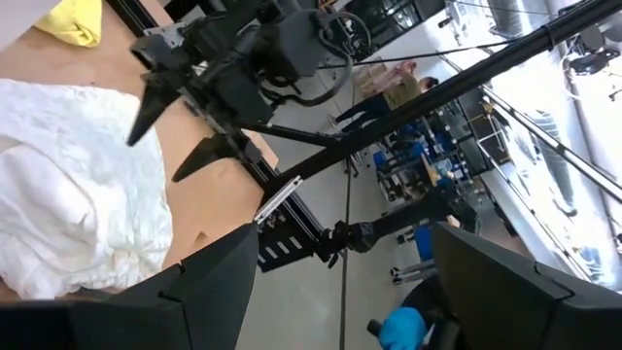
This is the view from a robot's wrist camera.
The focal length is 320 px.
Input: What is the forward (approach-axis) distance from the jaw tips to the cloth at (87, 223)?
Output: 16 centimeters
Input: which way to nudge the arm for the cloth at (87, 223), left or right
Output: left
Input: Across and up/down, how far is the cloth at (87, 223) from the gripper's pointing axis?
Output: left: 22 centimeters, then down: 8 centimeters
